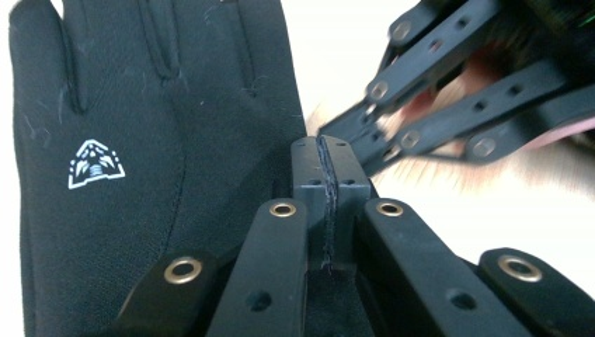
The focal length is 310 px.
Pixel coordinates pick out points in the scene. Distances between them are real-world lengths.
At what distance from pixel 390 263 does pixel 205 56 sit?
0.140 m

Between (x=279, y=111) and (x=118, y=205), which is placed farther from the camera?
(x=279, y=111)

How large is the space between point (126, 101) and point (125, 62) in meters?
0.021

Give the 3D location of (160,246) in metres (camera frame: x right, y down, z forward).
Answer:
(-0.052, 0.029, 0.114)

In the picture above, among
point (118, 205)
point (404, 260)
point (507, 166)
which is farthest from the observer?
point (507, 166)

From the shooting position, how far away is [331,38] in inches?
7.26

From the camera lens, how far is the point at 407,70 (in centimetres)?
10.9

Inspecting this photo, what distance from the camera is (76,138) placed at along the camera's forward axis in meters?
0.116

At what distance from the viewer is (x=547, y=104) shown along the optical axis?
0.286 ft

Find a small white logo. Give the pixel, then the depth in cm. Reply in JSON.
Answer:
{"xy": [96, 163], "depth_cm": 11.5}

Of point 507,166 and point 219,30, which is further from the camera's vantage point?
point 507,166

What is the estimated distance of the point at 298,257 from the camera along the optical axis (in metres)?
0.060

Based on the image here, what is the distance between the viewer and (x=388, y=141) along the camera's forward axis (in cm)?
11.5

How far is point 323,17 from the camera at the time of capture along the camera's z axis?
189mm

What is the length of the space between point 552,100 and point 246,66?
0.424ft

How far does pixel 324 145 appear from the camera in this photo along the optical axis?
0.375ft

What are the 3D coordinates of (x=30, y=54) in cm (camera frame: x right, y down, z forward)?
(-10.3, -4.4, 11.7)

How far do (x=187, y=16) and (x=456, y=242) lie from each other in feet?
0.606
